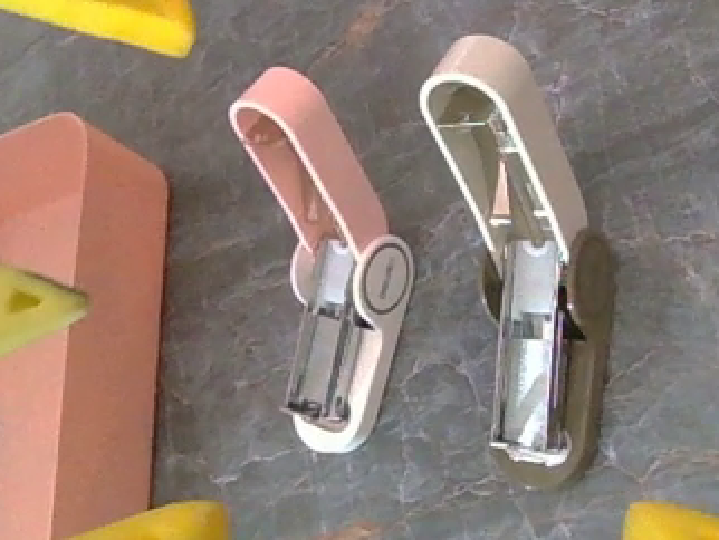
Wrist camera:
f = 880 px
Estimate depth: the pink stapler at (331,273). (in cm) 25.9 cm
Estimate depth: the beige stapler at (523,280). (in cm) 22.0 cm
Estimate depth: point (447,509). (in cm) 24.2 cm
Estimate depth: the tray at (114,302). (in cm) 30.6 cm
Estimate depth: point (443,456). (in cm) 24.6 cm
Estimate depth: point (331,235). (in cm) 26.1 cm
